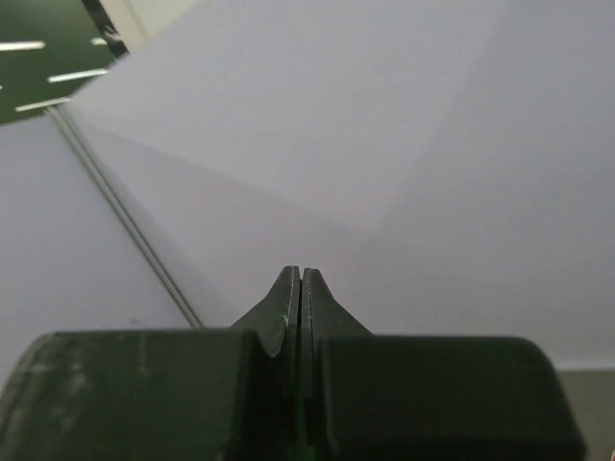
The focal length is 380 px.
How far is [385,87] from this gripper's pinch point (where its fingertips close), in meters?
0.562

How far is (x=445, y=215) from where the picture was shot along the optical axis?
2.310ft

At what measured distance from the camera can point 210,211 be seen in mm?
918

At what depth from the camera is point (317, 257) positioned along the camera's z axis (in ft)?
2.839

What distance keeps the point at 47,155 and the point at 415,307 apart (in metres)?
0.936

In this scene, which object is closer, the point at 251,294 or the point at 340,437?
the point at 340,437

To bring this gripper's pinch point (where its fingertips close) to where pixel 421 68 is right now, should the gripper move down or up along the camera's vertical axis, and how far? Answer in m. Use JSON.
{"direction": "up", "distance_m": 0.276}

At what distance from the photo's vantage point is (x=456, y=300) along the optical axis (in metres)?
0.784

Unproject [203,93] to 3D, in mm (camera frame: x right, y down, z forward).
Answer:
(-216, -279, 766)

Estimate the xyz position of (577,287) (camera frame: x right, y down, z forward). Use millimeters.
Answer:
(488, 105, 678)

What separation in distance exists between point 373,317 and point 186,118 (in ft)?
2.024

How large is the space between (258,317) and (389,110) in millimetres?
620

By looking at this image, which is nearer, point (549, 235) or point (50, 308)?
point (549, 235)

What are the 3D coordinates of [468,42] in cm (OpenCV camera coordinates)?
(23.8, -28.0, 55.6)

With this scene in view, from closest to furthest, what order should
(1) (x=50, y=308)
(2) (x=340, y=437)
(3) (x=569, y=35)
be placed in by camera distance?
(2) (x=340, y=437)
(3) (x=569, y=35)
(1) (x=50, y=308)

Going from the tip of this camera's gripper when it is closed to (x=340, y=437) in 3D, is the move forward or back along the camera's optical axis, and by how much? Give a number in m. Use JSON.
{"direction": "back", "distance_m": 0.116}

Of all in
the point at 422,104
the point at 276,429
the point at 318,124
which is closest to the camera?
the point at 276,429

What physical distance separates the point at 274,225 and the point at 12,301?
577mm

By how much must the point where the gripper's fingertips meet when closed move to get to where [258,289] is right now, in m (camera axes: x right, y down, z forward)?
(-0.131, 0.138, 0.840)

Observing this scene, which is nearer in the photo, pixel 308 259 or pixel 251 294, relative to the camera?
pixel 308 259

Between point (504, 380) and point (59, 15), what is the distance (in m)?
3.089

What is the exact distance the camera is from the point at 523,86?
0.558 meters

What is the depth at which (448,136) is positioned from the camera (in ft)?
2.076

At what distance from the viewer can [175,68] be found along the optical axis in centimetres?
76.2

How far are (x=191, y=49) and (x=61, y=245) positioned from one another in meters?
0.553

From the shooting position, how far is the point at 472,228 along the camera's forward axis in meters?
0.697

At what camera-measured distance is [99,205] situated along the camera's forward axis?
0.977 metres
